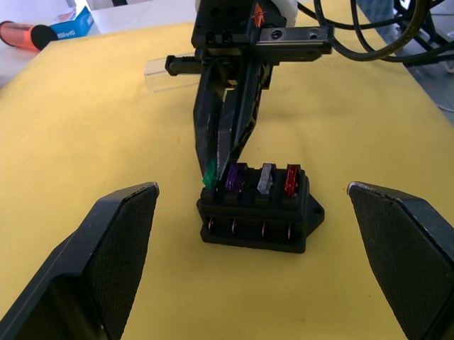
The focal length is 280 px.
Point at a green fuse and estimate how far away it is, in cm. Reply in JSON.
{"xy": [208, 180], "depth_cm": 15.9}
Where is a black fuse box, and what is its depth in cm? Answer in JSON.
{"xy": [277, 219], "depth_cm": 15.2}
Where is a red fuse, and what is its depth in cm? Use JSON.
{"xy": [292, 169], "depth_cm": 15.6}
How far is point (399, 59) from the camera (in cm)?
28.2
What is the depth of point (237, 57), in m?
0.17
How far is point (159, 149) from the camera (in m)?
0.25
